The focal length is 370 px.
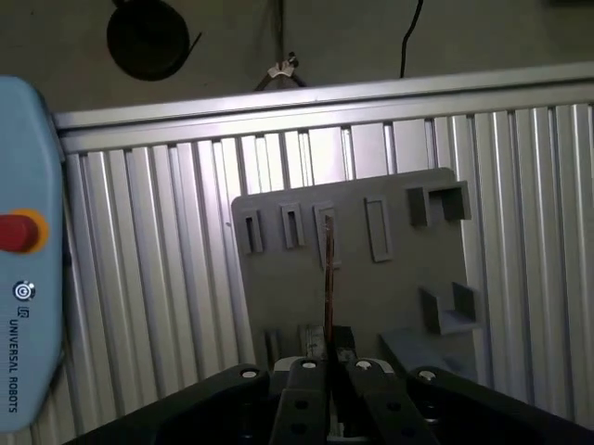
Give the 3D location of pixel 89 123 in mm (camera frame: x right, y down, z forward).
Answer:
(-185, -91, 323)

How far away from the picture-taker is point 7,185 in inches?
11.53

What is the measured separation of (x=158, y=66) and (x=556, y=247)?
43.74 inches

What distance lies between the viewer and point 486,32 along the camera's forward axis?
44.78 inches

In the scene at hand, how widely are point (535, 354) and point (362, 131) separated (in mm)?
277

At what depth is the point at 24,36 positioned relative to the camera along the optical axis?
109.2 cm

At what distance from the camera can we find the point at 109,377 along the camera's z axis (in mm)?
336

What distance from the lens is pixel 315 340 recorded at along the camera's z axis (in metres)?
0.147

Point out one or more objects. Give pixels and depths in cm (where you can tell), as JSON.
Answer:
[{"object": "tray", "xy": [399, 288], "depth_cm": 33.9}, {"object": "ram", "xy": [327, 279]}]

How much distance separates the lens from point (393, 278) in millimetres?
338

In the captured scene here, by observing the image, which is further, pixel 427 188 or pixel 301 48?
pixel 301 48

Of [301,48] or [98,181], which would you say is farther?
[301,48]

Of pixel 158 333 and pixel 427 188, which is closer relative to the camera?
pixel 427 188

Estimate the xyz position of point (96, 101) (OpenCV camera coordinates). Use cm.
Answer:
(-61.6, -38.2, 111.0)

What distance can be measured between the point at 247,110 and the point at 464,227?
0.230 metres

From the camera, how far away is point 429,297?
0.321 m

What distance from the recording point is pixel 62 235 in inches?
12.15

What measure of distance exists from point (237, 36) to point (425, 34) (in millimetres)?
581
